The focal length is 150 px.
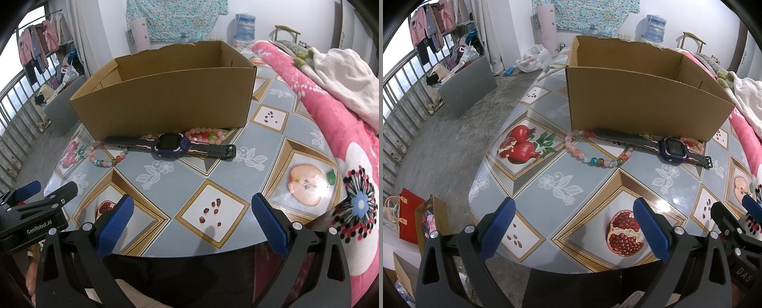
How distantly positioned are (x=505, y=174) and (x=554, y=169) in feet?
0.236

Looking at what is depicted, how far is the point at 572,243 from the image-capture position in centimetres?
14.7

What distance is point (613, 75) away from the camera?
13.4 centimetres

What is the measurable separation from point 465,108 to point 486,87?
277 millimetres

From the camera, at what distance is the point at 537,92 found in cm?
29.0

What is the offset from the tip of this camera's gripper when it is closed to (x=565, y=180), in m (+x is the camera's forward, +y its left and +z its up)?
(0.053, 0.008, 0.009)

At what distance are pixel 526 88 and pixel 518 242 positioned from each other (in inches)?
48.46

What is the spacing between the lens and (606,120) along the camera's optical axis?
0.195 meters

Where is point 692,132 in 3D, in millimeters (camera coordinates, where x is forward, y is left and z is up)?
(186, -206, 47)

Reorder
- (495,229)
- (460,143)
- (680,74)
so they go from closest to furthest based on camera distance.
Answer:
(495,229) < (680,74) < (460,143)

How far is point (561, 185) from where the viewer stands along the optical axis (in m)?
0.180

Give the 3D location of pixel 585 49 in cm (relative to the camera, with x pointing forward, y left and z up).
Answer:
(28.4, -3.1, 26.9)

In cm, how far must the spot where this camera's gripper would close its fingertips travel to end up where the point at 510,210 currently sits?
5.7

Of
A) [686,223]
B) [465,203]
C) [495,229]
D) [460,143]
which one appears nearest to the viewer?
[495,229]

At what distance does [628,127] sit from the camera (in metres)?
0.204

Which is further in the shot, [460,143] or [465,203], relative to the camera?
[460,143]

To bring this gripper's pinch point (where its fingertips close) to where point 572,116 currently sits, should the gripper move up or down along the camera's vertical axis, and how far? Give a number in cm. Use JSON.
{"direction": "up", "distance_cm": 9.4}

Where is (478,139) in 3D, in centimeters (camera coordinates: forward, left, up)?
(84.2, 64.3, 13.8)

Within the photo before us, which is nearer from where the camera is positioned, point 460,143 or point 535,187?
point 535,187

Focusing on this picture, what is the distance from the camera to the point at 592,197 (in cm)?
17.1

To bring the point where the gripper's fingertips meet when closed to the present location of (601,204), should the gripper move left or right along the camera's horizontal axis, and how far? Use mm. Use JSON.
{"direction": "right", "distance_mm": 35}

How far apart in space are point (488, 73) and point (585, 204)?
1437mm

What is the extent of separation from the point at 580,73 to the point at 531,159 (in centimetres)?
13.2

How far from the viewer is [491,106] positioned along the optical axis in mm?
1020

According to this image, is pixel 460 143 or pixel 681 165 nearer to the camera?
pixel 681 165

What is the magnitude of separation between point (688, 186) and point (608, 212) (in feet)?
0.434

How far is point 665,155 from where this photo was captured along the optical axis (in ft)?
0.596
